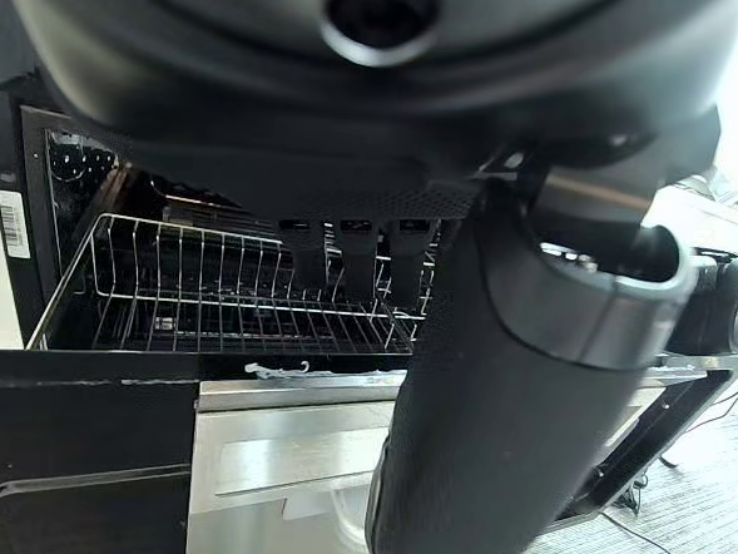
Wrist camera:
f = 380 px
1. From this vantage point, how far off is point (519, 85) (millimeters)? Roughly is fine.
Roughly 46 mm
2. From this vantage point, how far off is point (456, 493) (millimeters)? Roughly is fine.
Roughly 74 mm
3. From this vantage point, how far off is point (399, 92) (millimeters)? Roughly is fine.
Roughly 48 mm
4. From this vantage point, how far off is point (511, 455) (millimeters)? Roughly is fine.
Roughly 66 mm
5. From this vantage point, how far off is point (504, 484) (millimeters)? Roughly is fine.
Roughly 70 mm
